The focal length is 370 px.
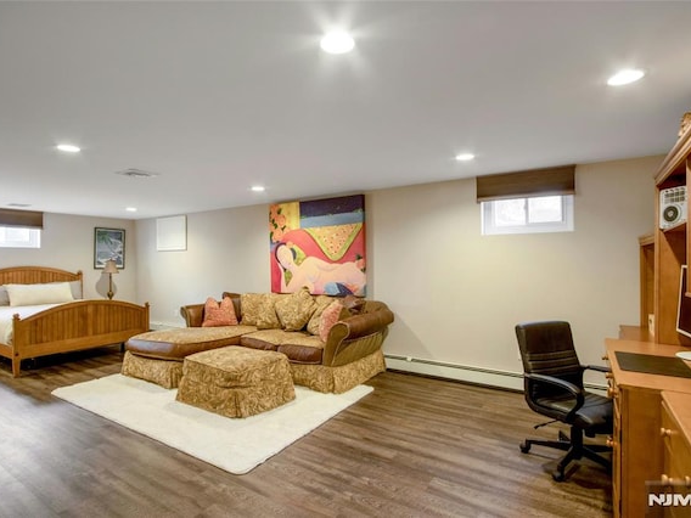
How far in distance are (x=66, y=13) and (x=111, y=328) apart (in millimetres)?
5275

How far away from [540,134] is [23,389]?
5754 millimetres

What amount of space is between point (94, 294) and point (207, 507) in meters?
6.60

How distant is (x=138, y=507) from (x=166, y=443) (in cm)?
78

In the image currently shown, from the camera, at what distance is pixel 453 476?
2442mm

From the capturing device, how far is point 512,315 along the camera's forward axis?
406 cm

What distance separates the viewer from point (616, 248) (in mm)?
3584

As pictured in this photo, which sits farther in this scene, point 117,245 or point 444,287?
point 117,245

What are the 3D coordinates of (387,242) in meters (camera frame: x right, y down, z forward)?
(0.54, -0.21, 4.80)

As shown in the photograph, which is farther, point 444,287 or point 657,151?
point 444,287

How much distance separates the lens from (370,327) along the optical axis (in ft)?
14.0

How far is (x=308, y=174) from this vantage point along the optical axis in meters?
4.02

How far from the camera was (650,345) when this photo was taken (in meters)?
2.54

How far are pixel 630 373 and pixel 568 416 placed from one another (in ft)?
1.84

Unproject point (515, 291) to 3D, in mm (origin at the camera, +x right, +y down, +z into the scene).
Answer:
(1826, 348, 4043)

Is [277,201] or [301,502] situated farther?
[277,201]

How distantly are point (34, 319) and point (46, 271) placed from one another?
2299 millimetres

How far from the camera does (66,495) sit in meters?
2.18

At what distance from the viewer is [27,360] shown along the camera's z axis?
5345 millimetres

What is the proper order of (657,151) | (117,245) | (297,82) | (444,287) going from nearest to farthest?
1. (297,82)
2. (657,151)
3. (444,287)
4. (117,245)

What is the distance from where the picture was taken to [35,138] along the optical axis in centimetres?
267

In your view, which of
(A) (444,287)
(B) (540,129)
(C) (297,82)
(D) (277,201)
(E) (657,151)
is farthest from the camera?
(D) (277,201)

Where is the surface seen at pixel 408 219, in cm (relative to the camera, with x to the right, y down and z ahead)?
(78, -50, 466)
